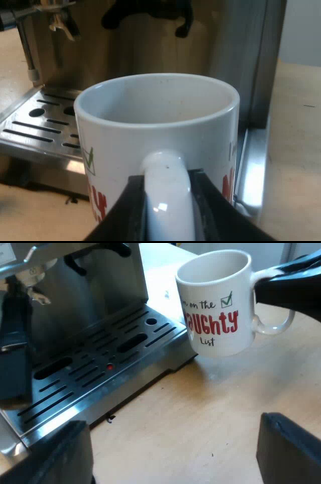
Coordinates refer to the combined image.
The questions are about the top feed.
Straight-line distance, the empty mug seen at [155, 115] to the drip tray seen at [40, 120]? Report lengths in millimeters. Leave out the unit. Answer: 242
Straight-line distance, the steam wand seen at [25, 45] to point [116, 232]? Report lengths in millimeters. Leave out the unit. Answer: 361
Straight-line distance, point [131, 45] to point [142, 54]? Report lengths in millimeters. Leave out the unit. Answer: 16
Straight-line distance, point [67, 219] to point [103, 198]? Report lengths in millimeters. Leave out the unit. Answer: 212
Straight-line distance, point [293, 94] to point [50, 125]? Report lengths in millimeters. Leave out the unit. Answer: 390
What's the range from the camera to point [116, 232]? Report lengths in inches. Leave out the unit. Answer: 2.9
